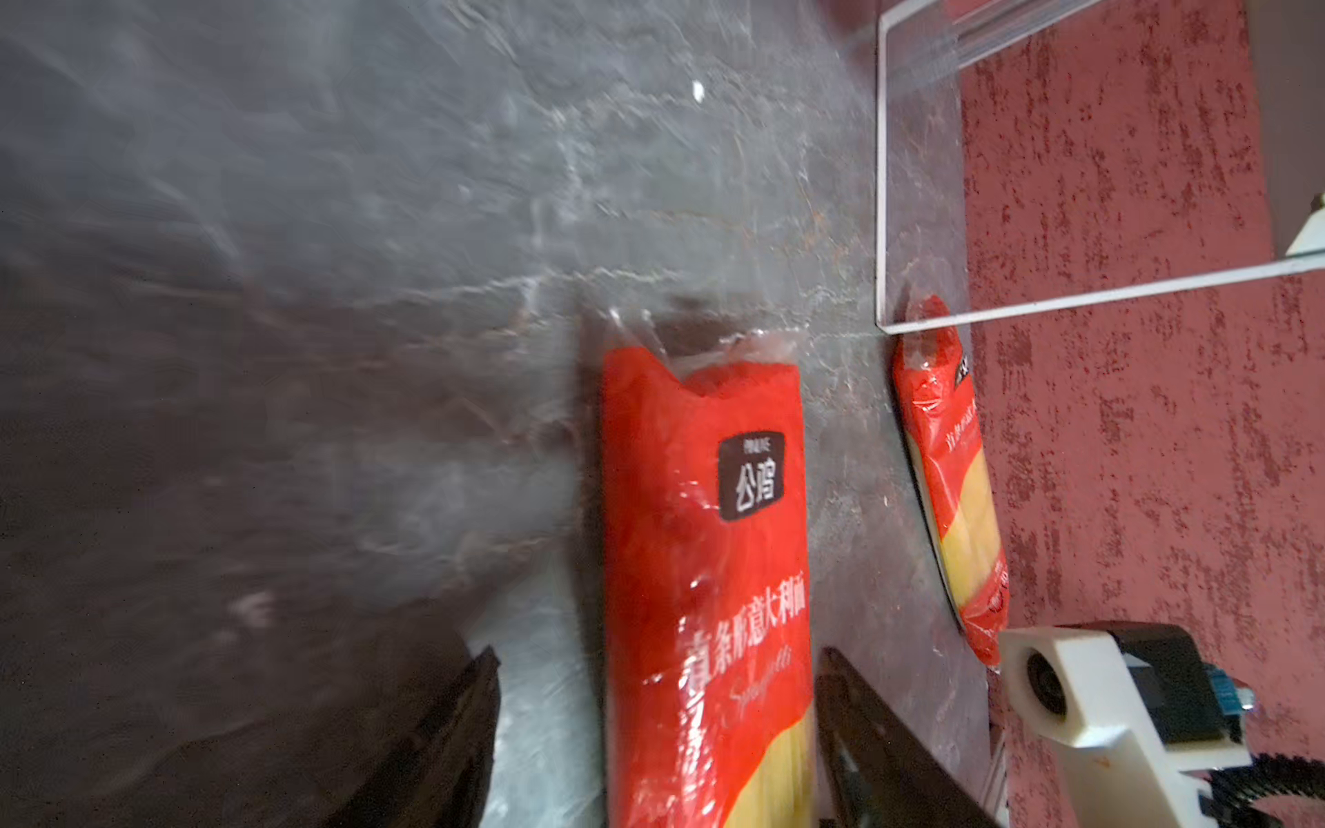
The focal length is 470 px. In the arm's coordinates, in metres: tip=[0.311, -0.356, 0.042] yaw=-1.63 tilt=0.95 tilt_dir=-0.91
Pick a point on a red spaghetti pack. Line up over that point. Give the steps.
Red spaghetti pack: pixel (711, 671)
Spot straight below the gripper: (563, 641)
Error right in the picture ≈ 0.021 m
Error up in the picture ≈ -0.006 m
Picture right, in the arm's axes = (cos(yaw), sin(yaw)) = (cos(-1.63), sin(-1.63)) = (-0.059, -0.998)
Picture up, in the arm's axes = (-sin(yaw), cos(yaw)) = (0.998, -0.059)
Move = error right × picture right + error up × picture up = 0.021 × (-0.059, -0.998) + (-0.006) × (0.998, -0.059) = (-0.007, -0.021) m
Target = tip + move = (0.311, -0.356) + (-0.007, -0.021) = (0.304, -0.377) m
Length of the move = √((-0.007)² + (-0.021)²) = 0.022 m
Lined up before the move (within 0.02 m)? 0.022 ≥ 0.02, so no
